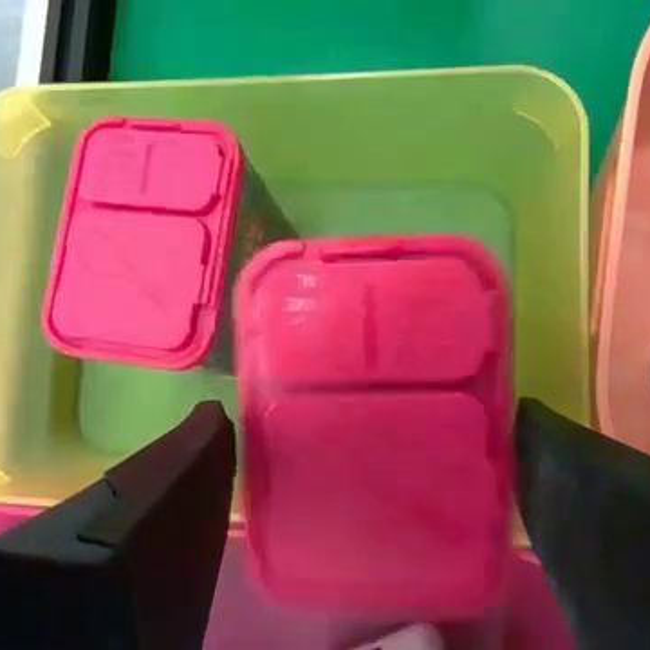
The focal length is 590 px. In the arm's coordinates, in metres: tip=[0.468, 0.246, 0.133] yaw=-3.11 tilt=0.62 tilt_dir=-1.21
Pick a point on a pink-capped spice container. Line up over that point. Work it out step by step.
Pink-capped spice container: at (376, 416)
Where the gripper would land: (369, 432)
Offset right in the picture ≈ 0.003 m
Offset up in the picture ≈ 0.002 m
Picture right, in the arm's axes = (cos(yaw), sin(yaw)) = (cos(-3.11), sin(-3.11)) = (-1.000, -0.032)
Picture up, in the arm's axes = (-sin(yaw), cos(yaw)) = (0.032, -1.000)
Move = offset right × picture right + offset up × picture up = 0.003 × (-1.000, -0.032) + 0.002 × (0.032, -1.000) = (-0.003, -0.002) m
Goal = tip + move = (0.468, 0.246) + (-0.003, -0.002) = (0.465, 0.244) m
Distance to move = √((-0.003)² + (-0.002)²) = 0.004 m
Lined up before the move (within 0.02 m)? 0.004 < 0.02, so yes
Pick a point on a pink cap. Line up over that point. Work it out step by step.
Pink cap: at (273, 434)
Where the gripper would land: (369, 432)
Offset right in the picture ≈ -0.014 m
Offset up in the picture ≈ -0.002 m
Picture right, in the arm's axes = (cos(yaw), sin(yaw)) = (cos(-3.11), sin(-3.11)) = (-1.000, -0.032)
Picture up, in the arm's axes = (-sin(yaw), cos(yaw)) = (0.032, -1.000)
Move = offset right × picture right + offset up × picture up = -0.014 × (-1.000, -0.032) + (-0.002) × (0.032, -1.000) = (0.014, 0.002) m
Goal = tip + move = (0.468, 0.246) + (0.014, 0.002) = (0.482, 0.248) m
Distance to move = √(0.014² + 0.002²) = 0.014 m
Lined up before the move (within 0.02 m)? 0.014 < 0.02, so yes
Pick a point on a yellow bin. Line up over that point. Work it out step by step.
Yellow bin: at (4, 309)
Where the gripper would land: (369, 432)
Offset right in the picture ≈ -0.129 m
Offset up in the picture ≈ 0.045 m
Picture right, in the arm's axes = (cos(yaw), sin(yaw)) = (cos(-3.11), sin(-3.11)) = (-1.000, -0.032)
Picture up, in the arm's axes = (-sin(yaw), cos(yaw)) = (0.032, -1.000)
Move = offset right × picture right + offset up × picture up = -0.129 × (-1.000, -0.032) + 0.045 × (0.032, -1.000) = (0.130, -0.041) m
Goal = tip + move = (0.468, 0.246) + (0.130, -0.041) = (0.598, 0.205) m
Distance to move = √(0.130² + (-0.041)²) = 0.136 m
Lined up before the move (within 0.02 m)? 0.136 ≥ 0.02, so no
